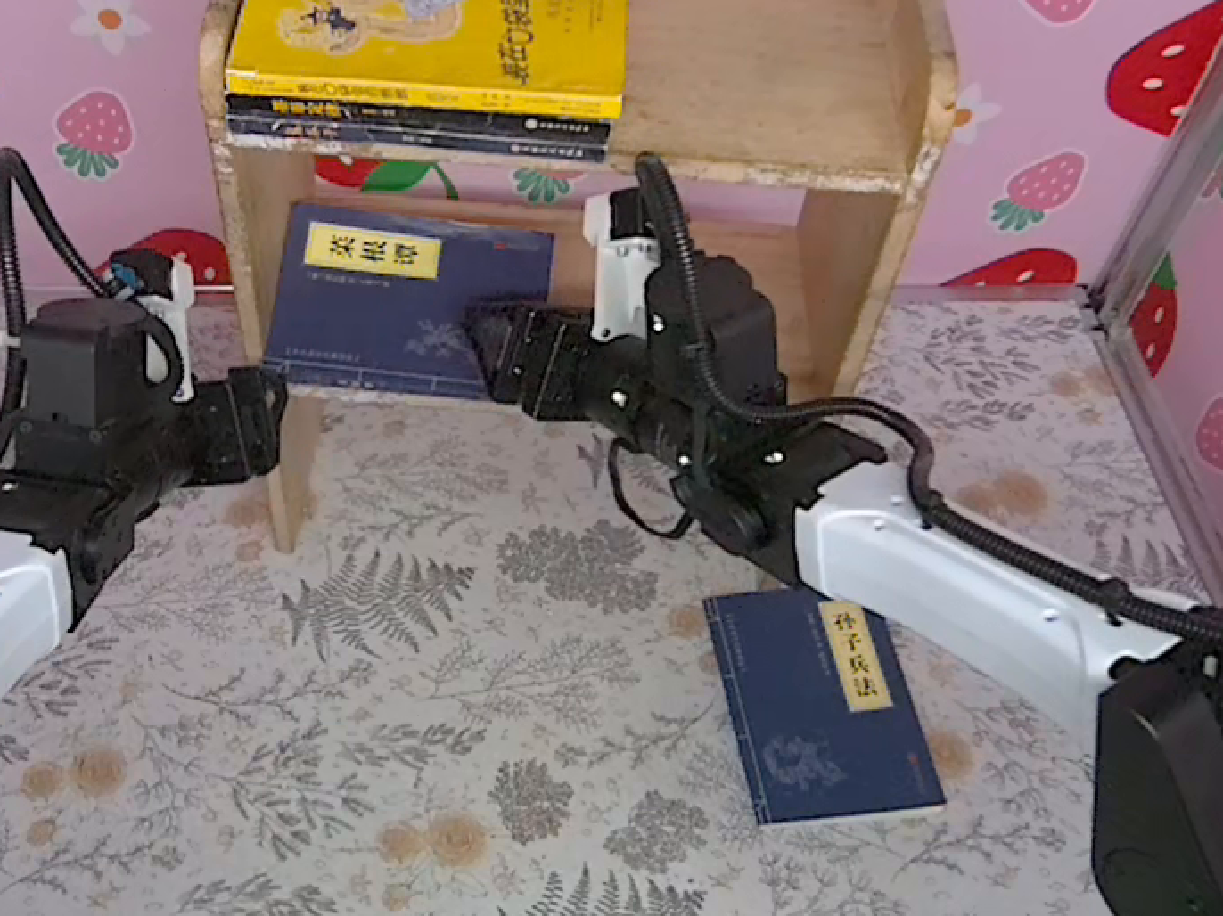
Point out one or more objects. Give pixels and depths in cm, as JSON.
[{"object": "yellow cartoon cover book", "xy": [393, 6], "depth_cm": 72.2}, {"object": "black book yellow title", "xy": [434, 130], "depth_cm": 70.8}, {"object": "wooden two-tier shelf", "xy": [812, 75], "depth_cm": 75.2}]
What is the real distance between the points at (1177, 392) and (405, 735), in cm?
79.4
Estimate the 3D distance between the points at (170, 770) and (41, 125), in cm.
56.6
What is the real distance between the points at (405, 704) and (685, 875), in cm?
23.3
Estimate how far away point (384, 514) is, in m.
1.09
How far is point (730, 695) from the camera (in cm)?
97.5
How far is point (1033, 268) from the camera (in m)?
1.27
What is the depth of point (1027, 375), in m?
1.19
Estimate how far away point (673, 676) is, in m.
0.99
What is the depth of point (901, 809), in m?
0.91
